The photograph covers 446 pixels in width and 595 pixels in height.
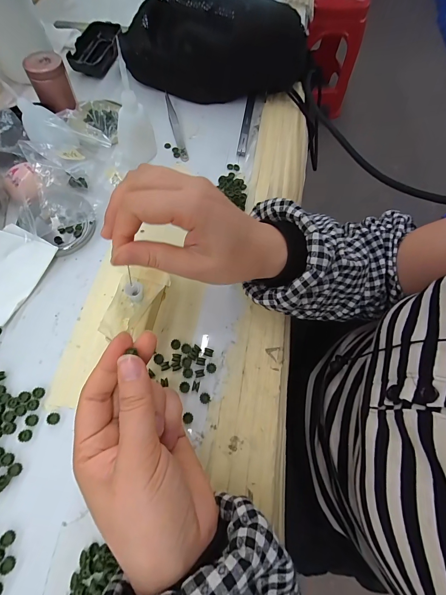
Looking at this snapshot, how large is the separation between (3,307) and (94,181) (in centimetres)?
16.6

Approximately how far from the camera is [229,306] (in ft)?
0.94

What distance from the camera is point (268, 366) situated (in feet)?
0.89

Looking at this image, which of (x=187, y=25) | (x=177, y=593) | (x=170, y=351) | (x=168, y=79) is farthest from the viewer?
(x=168, y=79)

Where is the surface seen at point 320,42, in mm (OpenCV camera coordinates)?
(459, -1210, 1307)

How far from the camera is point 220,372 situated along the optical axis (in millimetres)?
268

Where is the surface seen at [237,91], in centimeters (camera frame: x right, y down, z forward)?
(2.0, -29.2, 38.9)

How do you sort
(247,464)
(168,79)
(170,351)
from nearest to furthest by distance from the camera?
(247,464)
(170,351)
(168,79)

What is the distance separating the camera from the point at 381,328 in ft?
0.92

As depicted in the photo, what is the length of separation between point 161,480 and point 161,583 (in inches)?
1.66

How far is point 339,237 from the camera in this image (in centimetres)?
27.5

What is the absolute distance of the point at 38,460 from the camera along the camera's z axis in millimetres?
231

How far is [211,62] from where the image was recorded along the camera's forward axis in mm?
352

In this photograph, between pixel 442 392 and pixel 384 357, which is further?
pixel 384 357

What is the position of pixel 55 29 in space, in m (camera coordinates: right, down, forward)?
(-0.269, -0.429, 0.415)

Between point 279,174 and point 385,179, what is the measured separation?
0.448 ft

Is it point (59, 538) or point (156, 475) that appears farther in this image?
point (59, 538)

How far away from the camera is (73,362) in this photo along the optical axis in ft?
0.85

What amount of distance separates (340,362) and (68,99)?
0.46m

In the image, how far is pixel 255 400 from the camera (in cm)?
26.1

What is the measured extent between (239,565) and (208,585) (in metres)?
0.02

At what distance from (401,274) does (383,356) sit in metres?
0.10

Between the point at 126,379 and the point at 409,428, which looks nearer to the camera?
the point at 126,379
